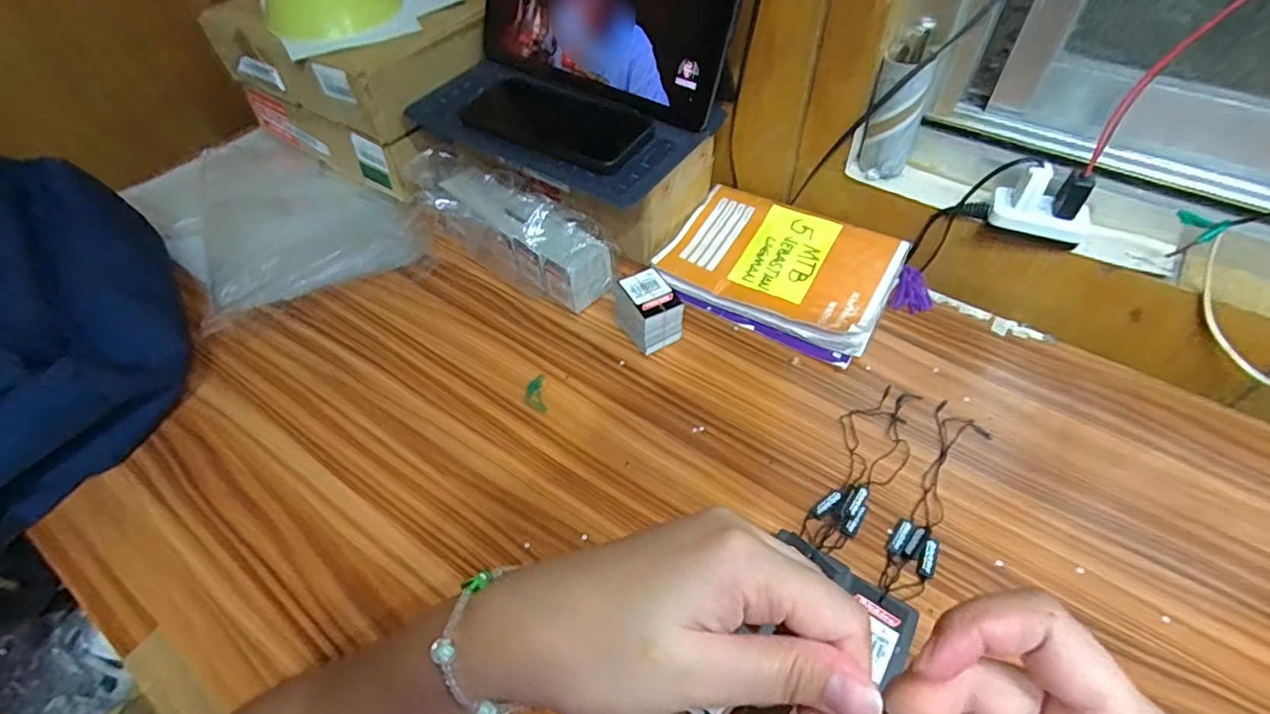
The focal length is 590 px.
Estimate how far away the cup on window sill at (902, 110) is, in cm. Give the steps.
Edge pixels: (908, 63), (874, 180)
True size ≈ 10.6 cm
Apparent size = √((908 − 874)² + (180 − 63)²) = 122 px
Depth = focal length × true size / apparent size = 590 × 10.6 / 122 = 51.3 cm
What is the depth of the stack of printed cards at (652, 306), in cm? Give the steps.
Edge pixels: (623, 278), (674, 342)
True size ≈ 7.2 cm
Apparent size = √((674 − 623)² + (342 − 278)²) = 82 px
Depth = focal length × true size / apparent size = 590 × 7.2 / 82 = 51.8 cm
